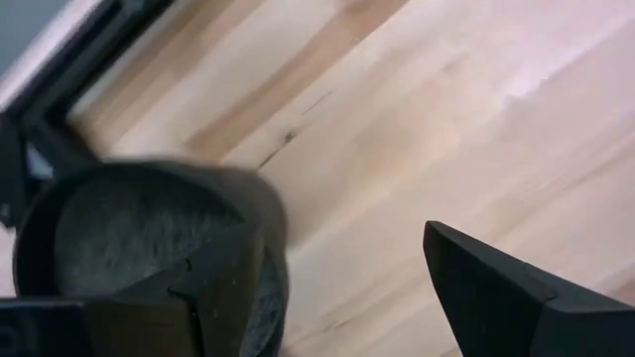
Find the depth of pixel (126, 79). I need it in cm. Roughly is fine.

I'd estimate 21 cm.

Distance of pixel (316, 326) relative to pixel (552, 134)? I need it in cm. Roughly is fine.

Roughly 20 cm in a straight line.

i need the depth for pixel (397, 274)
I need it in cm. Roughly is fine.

22 cm, roughly.

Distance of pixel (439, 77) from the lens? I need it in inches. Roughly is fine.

8 in, roughly.

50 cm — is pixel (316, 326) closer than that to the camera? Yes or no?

yes

